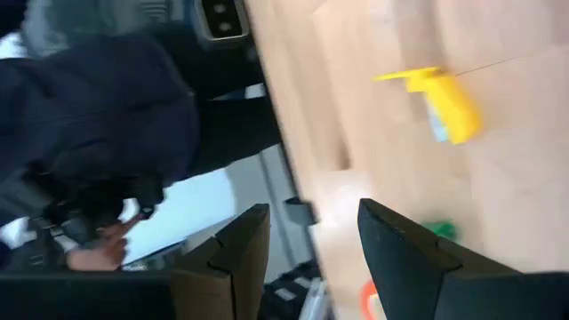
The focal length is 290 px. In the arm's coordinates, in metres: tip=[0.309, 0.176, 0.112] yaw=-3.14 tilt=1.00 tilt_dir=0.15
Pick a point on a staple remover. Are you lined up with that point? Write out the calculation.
Staple remover: pixel (454, 108)
Spot straight below the gripper: (469, 145)
Error right in the image ≈ -0.007 m
Error up in the image ≈ 0.022 m
Image right, in the arm's axes = (cos(yaw), sin(yaw)) = (cos(-3.14), sin(-3.14)) = (-1.000, -0.002)
Image up, in the arm's axes = (-sin(yaw), cos(yaw)) = (0.002, -1.000)
Move = error right × image right + error up × image up = -0.007 × (-1.000, -0.002) + 0.022 × (0.002, -1.000) = (0.007, -0.022) m
Goal = tip + move = (0.309, 0.176) + (0.007, -0.022) = (0.316, 0.154) m
Length of the move = √(0.007² + (-0.022)²) = 0.023 m
Lined up (within 0.02 m)? 0.023 ≥ 0.02, so no
